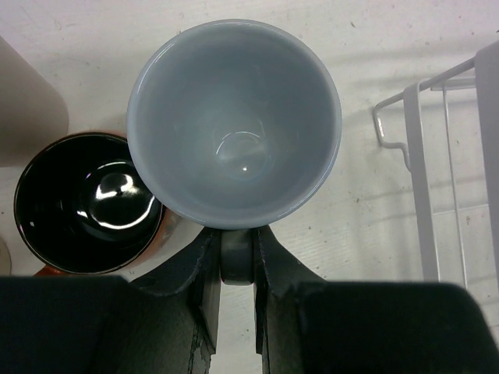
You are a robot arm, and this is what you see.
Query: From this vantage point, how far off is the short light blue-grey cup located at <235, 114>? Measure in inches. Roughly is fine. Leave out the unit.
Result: 6
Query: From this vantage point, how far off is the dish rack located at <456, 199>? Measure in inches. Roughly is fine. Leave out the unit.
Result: 10
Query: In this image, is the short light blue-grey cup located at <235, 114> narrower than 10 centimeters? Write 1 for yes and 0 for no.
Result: 1
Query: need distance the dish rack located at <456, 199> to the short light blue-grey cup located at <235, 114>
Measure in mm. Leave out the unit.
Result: 209
